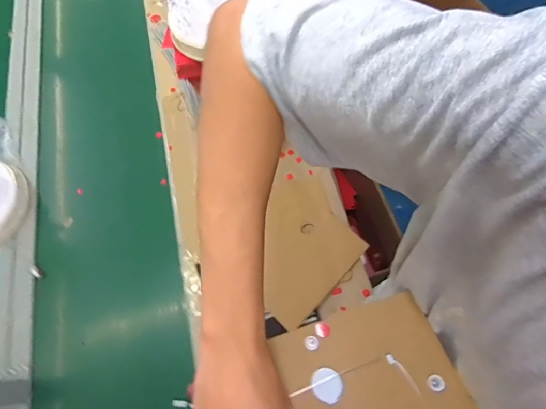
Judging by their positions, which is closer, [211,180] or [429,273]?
[211,180]

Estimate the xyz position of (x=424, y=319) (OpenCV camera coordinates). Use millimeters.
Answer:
(142, 108, 353)

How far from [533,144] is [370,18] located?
108 millimetres

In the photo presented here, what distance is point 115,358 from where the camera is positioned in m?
0.84

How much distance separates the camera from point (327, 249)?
71.8 centimetres

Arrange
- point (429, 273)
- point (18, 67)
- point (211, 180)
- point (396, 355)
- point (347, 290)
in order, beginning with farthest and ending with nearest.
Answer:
point (18, 67)
point (347, 290)
point (396, 355)
point (429, 273)
point (211, 180)

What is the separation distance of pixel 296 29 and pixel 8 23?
1.25 m

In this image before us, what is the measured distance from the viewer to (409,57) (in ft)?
0.62

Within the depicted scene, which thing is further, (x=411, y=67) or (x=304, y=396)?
(x=304, y=396)

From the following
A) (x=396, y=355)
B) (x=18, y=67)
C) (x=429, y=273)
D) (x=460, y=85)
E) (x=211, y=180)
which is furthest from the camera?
(x=18, y=67)

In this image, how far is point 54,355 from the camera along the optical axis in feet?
2.46

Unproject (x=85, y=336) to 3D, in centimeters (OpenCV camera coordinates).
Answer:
(-41.5, 29.3, 82.5)

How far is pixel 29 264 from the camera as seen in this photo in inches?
30.69

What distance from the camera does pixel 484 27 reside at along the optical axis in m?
0.17

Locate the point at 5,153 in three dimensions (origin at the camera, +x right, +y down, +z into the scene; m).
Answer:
(-0.627, -0.121, 0.862)

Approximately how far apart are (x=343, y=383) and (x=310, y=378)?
0.03m

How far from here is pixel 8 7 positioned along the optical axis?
3.605 ft

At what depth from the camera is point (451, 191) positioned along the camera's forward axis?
0.647ft

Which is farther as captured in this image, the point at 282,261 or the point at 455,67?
the point at 282,261

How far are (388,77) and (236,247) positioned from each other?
155mm

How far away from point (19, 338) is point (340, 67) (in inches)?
31.77

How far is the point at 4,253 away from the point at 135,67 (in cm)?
64.8

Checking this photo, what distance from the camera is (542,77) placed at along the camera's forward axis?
14.5 cm
